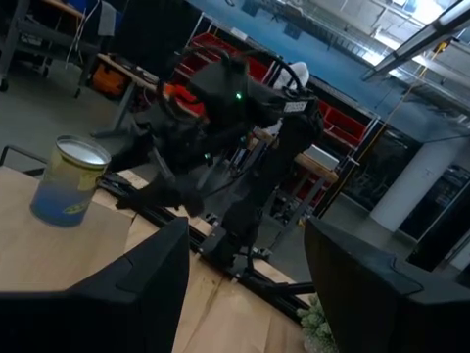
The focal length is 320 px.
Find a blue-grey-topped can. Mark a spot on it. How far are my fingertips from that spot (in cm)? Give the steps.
Where the fingertips would meet: at (252, 235), depth ≈ 11.0 cm
Blue-grey-topped can: at (78, 162), depth ≈ 37.6 cm
Ahead = object depth − fingertip depth = 37.6 − 11.0 = 26.6 cm
Right of the fingertips ≈ -18.2 cm
Down from the fingertips ≈ -3.9 cm
Distance = √(ahead² + right² + down²) = √(26.6² + (-18.2)² + (-3.9)²) = 32.5 cm
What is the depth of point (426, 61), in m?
4.168
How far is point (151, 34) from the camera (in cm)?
429.4
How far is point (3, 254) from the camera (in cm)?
31.6
